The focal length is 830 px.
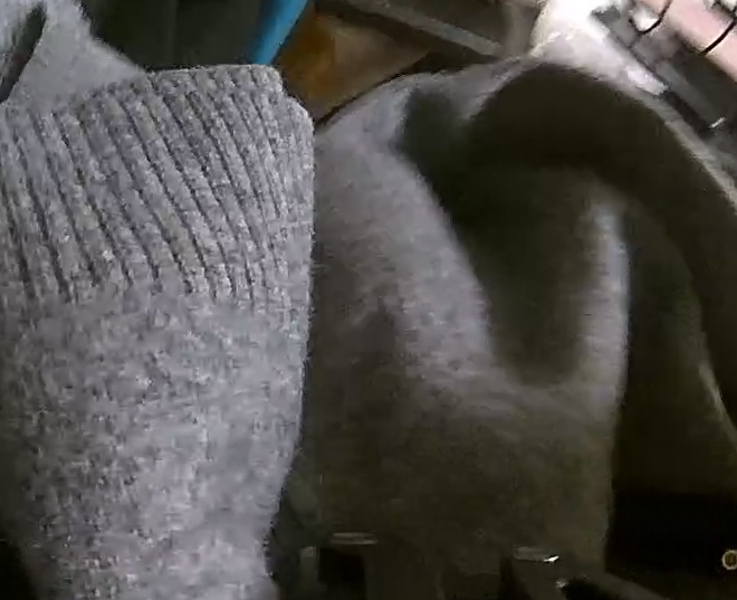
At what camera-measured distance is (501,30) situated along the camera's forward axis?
59.8 centimetres

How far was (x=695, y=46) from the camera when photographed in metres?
0.786

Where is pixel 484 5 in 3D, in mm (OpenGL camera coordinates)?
(96, 223, -612)

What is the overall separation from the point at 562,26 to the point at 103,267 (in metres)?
0.616

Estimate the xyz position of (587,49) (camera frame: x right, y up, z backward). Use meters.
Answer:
(0.186, 0.201, -0.649)

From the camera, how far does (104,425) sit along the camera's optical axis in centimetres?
8.8

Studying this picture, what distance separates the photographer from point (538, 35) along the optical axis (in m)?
0.590

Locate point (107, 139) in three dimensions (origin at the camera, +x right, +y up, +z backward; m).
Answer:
(-0.032, 0.020, -0.099)

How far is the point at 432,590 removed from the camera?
0.094 m

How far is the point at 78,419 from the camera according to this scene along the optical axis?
87mm

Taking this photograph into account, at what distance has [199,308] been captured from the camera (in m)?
0.097

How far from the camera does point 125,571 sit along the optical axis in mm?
82

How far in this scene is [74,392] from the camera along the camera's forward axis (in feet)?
0.287
